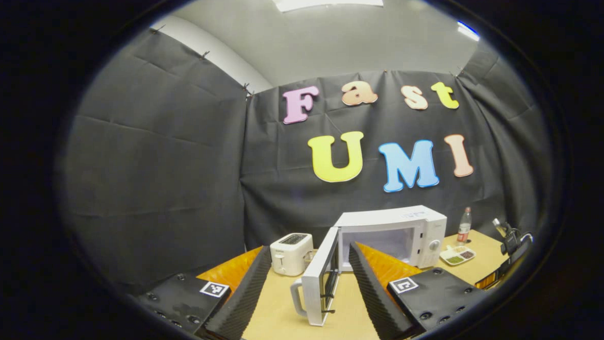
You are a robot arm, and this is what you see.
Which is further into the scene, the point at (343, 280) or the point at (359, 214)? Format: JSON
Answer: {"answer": "point at (359, 214)"}
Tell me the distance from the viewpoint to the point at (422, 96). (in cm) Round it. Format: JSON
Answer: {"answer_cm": 86}
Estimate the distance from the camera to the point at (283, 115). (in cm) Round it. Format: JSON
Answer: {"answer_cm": 120}
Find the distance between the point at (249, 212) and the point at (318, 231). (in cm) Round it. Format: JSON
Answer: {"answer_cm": 49}
